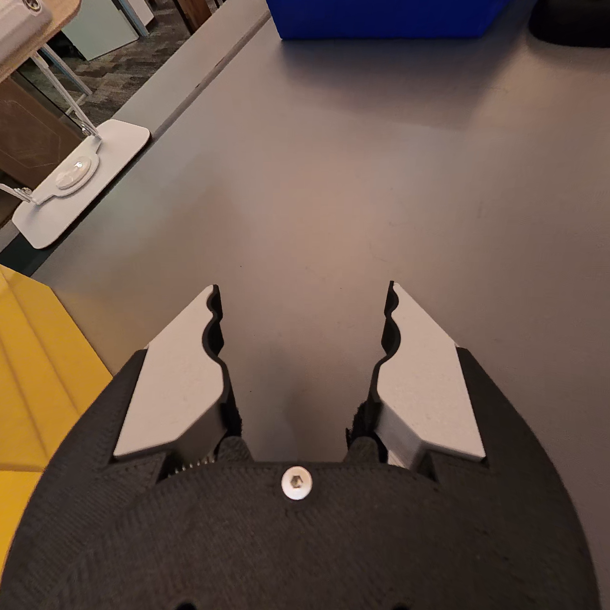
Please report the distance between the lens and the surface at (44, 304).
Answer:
Measured from the camera, the surface at (44, 304) is 24.8 cm away.
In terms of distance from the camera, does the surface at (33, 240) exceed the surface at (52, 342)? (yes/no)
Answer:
yes
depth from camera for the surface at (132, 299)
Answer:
In this image, the depth of the surface at (132, 299) is roughly 25.0 cm.
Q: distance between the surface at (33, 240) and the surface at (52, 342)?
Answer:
Taking depth into account, the surface at (33, 240) and the surface at (52, 342) are 26.0 cm apart.
